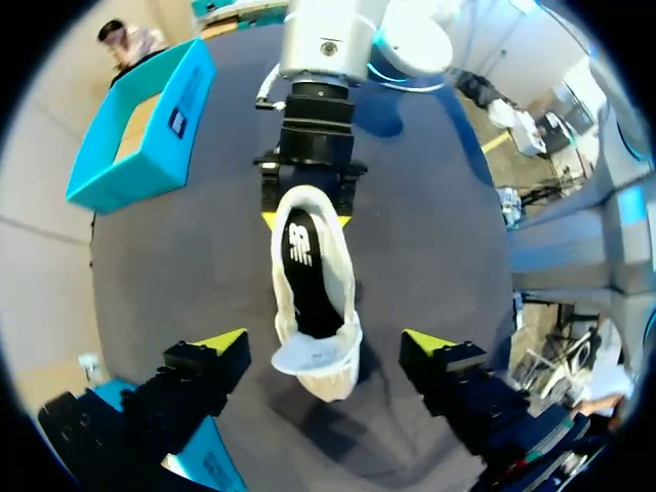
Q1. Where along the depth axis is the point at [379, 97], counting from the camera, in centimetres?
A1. 37.5

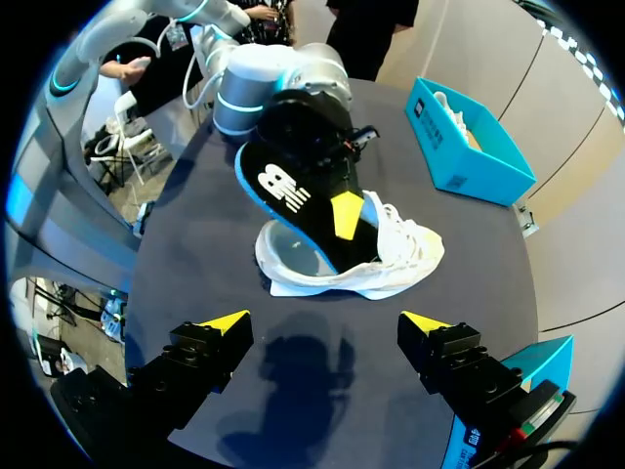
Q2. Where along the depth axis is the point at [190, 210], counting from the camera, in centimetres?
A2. 34.6

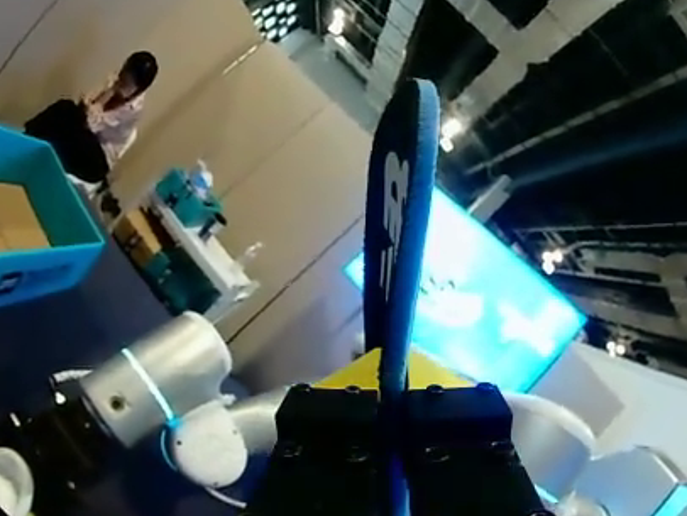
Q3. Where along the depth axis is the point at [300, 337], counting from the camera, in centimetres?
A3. 216.4

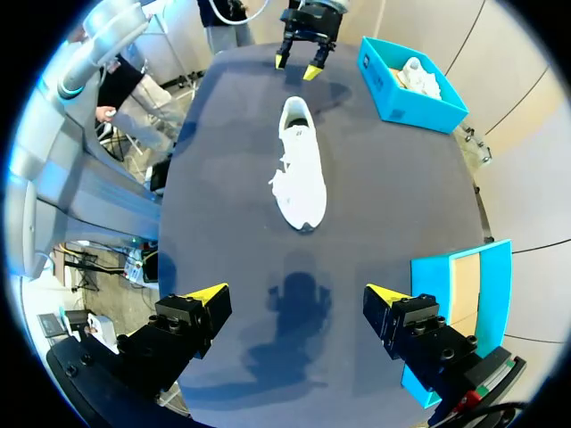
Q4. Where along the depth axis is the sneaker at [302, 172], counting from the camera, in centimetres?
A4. 34.7

